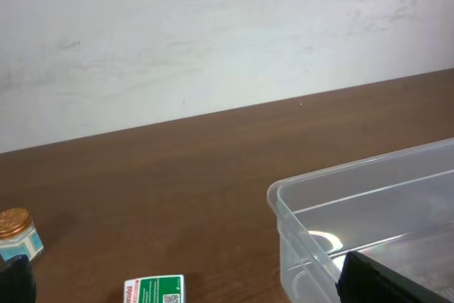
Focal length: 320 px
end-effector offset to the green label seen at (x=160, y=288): Left by 2.4 centimeters, down by 13.8 centimeters, forward by 11.5 centimeters
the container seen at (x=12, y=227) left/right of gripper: Left
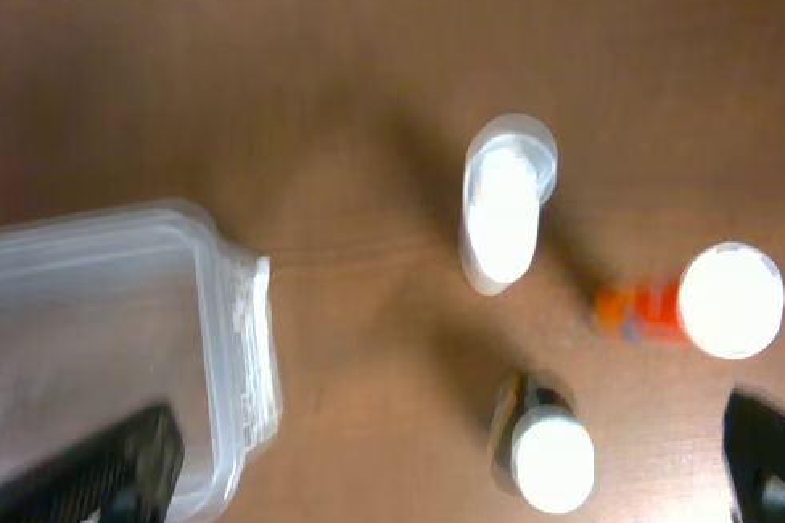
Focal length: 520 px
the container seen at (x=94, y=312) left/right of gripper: Left
